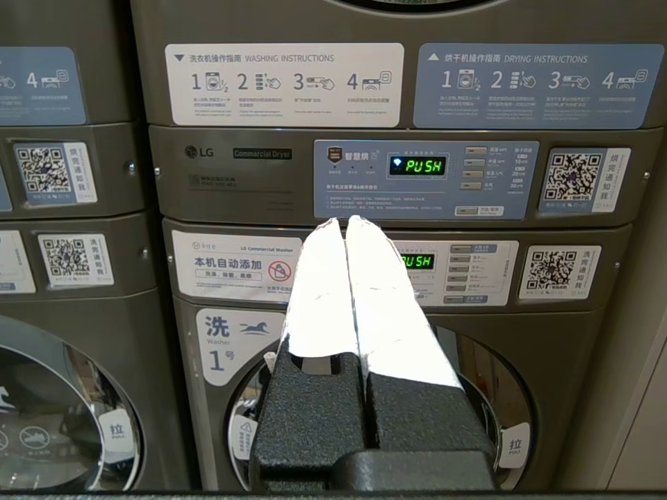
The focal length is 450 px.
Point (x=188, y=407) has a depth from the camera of 85.4 cm.
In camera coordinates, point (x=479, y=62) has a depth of 53.2 cm.
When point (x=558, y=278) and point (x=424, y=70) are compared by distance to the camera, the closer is point (x=424, y=70).
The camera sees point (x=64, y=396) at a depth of 76.8 cm.
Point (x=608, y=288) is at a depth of 69.1 cm.
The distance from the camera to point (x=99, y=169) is 60.8 cm.
